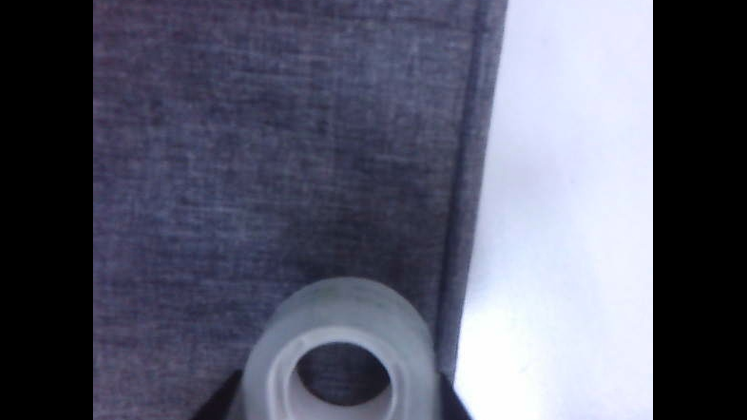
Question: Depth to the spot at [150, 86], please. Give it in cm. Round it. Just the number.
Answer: 10

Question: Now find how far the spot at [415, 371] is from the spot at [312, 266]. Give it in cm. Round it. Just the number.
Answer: 4

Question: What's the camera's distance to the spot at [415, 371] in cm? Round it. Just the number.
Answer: 9

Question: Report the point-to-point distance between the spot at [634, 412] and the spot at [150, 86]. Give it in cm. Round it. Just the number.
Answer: 16

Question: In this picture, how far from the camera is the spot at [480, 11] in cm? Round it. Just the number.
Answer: 10

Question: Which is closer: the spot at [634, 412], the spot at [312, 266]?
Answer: spot at [312, 266]

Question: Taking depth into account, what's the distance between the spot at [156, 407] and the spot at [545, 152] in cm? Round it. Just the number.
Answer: 13

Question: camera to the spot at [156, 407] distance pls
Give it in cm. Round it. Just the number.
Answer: 12

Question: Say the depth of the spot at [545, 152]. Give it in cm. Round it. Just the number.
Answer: 11

